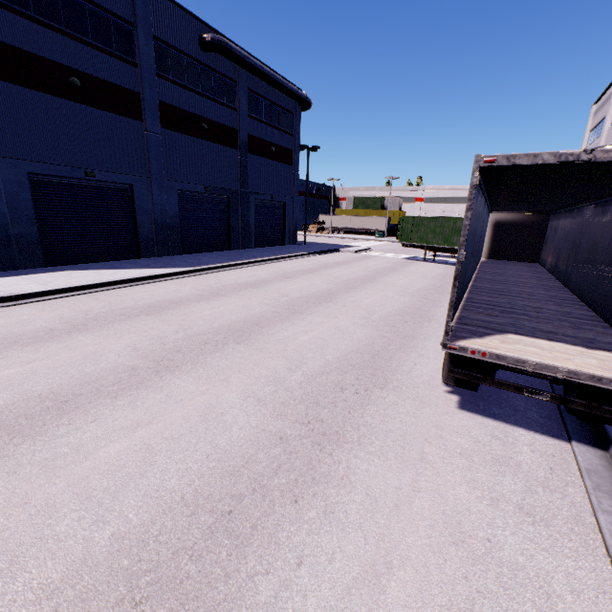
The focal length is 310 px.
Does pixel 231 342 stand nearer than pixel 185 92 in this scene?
Yes

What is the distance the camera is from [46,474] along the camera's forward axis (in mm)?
3746

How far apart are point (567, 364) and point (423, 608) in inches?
141

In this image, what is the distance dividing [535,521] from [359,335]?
18.5ft

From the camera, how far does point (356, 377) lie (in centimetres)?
638

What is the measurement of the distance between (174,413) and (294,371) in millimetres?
2454

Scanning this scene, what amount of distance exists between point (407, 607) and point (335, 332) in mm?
6519

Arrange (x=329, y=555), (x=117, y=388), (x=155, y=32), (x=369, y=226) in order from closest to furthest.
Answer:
(x=329, y=555)
(x=117, y=388)
(x=155, y=32)
(x=369, y=226)

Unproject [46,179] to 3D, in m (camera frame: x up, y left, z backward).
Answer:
(6.20, 12.71, -14.98)

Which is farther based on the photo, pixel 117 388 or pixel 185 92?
pixel 185 92

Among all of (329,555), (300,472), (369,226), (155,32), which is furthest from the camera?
(369,226)

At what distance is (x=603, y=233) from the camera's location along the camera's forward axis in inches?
292

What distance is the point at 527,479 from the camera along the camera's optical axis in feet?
13.1

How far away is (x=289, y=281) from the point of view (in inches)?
613

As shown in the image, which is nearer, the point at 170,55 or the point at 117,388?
the point at 117,388

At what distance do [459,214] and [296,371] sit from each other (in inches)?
2872

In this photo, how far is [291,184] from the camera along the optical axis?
31.7 metres

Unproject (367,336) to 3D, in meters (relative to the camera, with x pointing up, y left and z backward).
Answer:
(-0.85, -1.75, -8.68)

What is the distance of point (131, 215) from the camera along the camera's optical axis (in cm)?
1875

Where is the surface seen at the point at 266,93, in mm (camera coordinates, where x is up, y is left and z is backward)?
(18285, 3410, -26297)

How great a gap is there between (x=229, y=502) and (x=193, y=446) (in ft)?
3.65

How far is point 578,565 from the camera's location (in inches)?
117

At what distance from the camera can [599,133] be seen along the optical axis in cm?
2792
